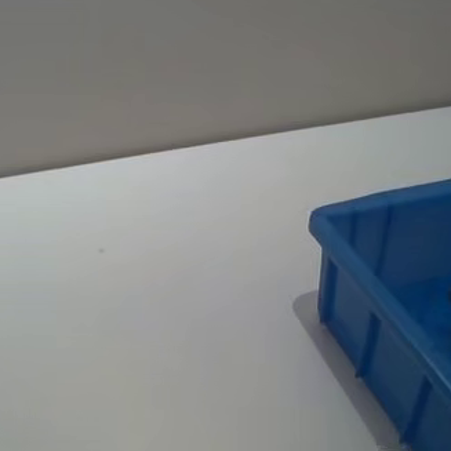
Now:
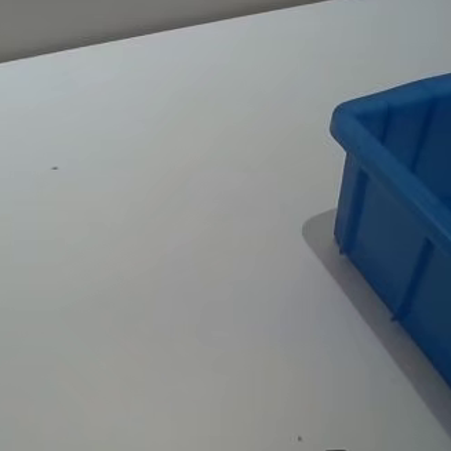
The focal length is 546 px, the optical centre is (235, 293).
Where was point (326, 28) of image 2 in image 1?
[331, 146]
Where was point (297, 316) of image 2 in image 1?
[281, 371]
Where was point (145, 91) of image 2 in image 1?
[178, 193]
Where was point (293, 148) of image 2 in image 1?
[292, 241]
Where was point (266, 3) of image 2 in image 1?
[284, 125]
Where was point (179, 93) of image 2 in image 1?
[205, 195]
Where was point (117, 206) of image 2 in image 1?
[147, 280]
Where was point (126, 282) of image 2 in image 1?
[148, 338]
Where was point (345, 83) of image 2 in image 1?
[342, 191]
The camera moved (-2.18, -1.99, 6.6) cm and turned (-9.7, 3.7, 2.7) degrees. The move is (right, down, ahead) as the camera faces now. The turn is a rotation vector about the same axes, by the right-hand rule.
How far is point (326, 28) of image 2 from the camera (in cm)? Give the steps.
In image 1: (331, 146)
Lens distortion: small
With the camera's turn undone = (331, 146) rotated by (9.7, -3.7, -2.7) degrees = (290, 39)
Parallax in x = 290 - 326 = -36 px
Pixels from centre = 290 - 235 = 55 px
Depth = (focal length * move right - pixels from centre * move ahead) / parallax = (546 * (-2.18) - 55 * 6.6) / (-36) = (-1190.28 - 363) / (-36) = -1553.28 / (-36) = 43.1 cm
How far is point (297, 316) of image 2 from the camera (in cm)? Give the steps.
In image 1: (281, 371)
Lens distortion: small
With the camera's turn undone = (281, 371) rotated by (9.7, -3.7, -2.7) degrees = (247, 277)
Parallax in x = 247 - 297 = -50 px
Pixels from centre = 247 - 235 = 12 px
Depth = (focal length * move right - pixels from centre * move ahead) / parallax = (546 * (-2.18) - 12 * 6.6) / (-50) = (-1190.28 - 79.2) / (-50) = -1269.48 / (-50) = 25.4 cm
